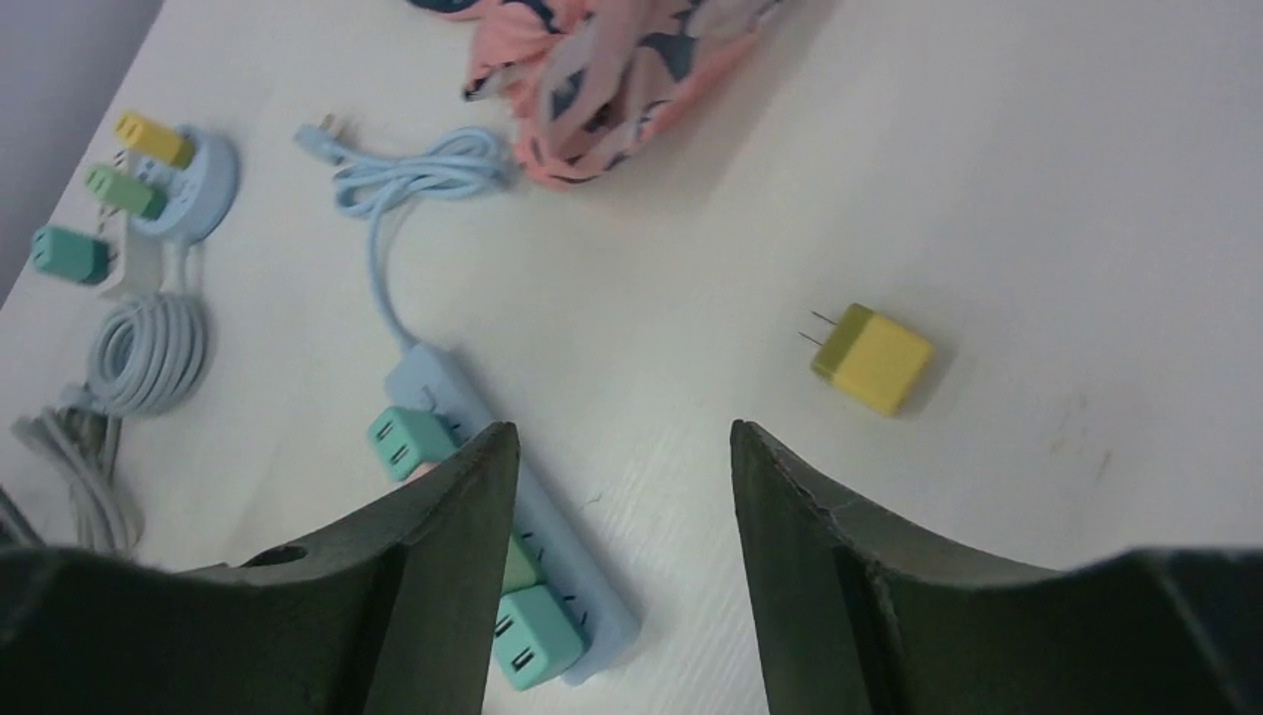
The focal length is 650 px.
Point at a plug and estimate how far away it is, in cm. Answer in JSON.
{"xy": [410, 435], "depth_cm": 35.0}
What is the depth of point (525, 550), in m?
0.35
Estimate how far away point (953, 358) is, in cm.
32.1
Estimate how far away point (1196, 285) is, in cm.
28.8
